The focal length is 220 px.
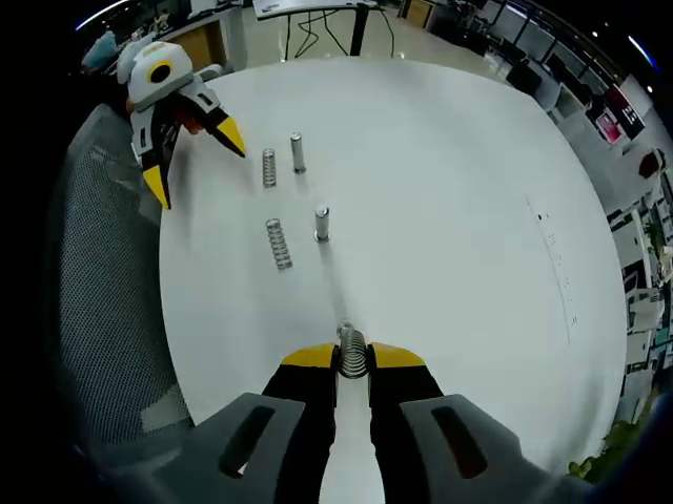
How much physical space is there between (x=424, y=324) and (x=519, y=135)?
1.719 ft

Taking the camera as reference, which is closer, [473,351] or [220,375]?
[220,375]

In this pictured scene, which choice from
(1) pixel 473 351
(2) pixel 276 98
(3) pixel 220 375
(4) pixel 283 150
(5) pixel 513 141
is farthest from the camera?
(5) pixel 513 141

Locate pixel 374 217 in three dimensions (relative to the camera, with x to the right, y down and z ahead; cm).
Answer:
(3.3, -3.3, 24.6)

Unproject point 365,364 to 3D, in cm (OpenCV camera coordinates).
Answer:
(1.0, 6.0, 10.3)

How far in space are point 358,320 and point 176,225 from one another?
0.806ft

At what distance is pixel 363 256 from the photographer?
0.23 meters

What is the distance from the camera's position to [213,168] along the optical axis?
0.25 m

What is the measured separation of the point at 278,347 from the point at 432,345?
157mm

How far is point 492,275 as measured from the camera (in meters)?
0.24

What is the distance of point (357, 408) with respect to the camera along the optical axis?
178 millimetres

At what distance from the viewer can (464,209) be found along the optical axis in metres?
0.27

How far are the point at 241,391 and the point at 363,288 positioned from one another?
168mm

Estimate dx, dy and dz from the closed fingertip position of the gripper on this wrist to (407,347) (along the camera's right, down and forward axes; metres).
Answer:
(0.059, 0.039, 0.078)

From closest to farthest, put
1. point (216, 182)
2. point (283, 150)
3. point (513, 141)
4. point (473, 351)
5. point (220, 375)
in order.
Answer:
1. point (220, 375)
2. point (473, 351)
3. point (216, 182)
4. point (283, 150)
5. point (513, 141)

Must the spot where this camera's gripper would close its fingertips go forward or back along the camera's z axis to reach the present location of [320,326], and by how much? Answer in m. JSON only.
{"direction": "forward", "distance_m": 0.078}

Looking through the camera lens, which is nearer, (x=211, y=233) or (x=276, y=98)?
(x=211, y=233)

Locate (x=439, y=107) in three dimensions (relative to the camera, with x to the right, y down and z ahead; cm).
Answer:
(18.2, -27.2, 34.3)

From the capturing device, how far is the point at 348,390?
0.605 ft

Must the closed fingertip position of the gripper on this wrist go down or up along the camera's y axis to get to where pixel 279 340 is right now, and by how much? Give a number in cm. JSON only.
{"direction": "down", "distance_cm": 2.8}

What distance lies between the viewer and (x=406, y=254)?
236 mm

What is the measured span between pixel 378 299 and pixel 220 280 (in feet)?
0.54

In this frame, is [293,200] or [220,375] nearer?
[220,375]

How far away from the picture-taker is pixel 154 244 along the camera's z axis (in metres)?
0.23

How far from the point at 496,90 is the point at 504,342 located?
2.385 feet

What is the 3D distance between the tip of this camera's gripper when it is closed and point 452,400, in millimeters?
80

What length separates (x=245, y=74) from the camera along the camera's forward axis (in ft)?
1.11
